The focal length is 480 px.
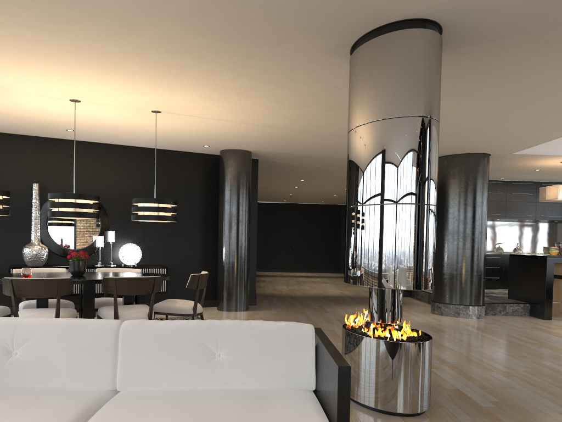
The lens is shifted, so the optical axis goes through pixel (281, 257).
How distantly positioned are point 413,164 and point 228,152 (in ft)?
17.3

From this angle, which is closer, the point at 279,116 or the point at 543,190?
the point at 279,116

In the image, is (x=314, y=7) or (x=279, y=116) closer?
(x=314, y=7)

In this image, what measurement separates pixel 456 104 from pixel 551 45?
1.59m

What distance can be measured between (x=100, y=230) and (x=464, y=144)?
5857 millimetres

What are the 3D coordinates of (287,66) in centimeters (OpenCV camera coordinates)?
(6, -167, 424)

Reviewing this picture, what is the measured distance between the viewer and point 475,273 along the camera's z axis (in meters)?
8.04

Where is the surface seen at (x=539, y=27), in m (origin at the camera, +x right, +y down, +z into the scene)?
(1.80, -1.60, 3.37)

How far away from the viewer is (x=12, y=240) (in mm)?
7338

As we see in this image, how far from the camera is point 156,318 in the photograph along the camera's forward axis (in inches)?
285

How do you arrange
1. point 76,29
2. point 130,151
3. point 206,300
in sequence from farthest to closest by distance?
point 206,300 > point 130,151 > point 76,29

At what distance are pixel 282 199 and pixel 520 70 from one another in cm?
1365

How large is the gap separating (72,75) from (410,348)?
3.92 meters

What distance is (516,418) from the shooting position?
342 centimetres

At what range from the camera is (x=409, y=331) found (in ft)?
11.3

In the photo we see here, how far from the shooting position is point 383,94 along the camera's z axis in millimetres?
3393

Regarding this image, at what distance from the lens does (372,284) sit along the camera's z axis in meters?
3.47

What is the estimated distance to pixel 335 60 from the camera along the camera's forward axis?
4.08 meters

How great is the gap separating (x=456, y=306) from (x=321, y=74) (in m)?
5.17

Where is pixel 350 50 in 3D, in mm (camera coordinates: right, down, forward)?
(549, -1637, 3832)

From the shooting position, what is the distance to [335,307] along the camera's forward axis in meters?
9.00

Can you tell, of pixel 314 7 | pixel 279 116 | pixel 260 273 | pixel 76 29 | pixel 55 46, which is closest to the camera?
pixel 314 7

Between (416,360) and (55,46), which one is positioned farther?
(55,46)
